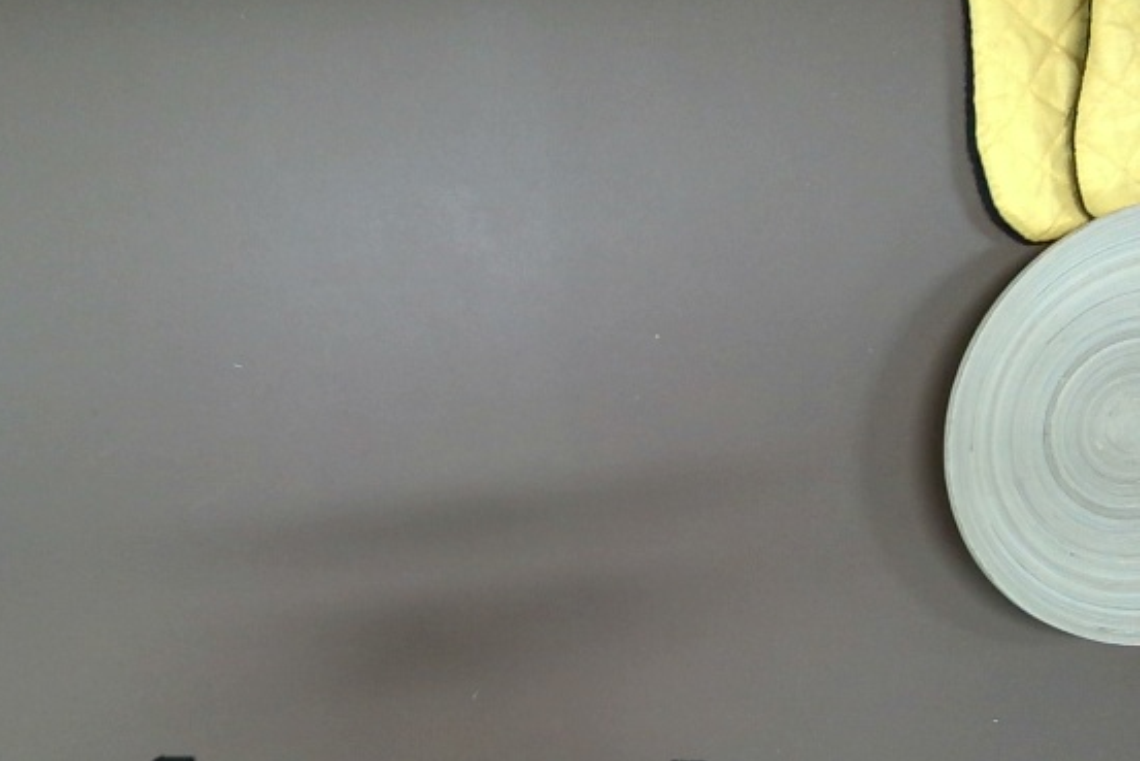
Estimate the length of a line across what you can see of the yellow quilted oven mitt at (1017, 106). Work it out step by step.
Real size ≈ 6.3 cm
Opposite edges: (971, 106), (1075, 106)
Size in pixels = 1075 - 971 = 104 px
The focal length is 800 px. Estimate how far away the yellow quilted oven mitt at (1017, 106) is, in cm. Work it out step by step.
Depth = focal length × real size / size in pixels = 800 × 6.3 / 104 = 48.5 cm
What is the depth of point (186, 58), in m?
0.501
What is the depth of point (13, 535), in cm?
54.7
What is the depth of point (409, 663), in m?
0.566
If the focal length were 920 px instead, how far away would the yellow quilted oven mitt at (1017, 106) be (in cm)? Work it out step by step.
Depth = focal length × real size / size in pixels = 920 × 6.3 / 104 = 55.7 cm
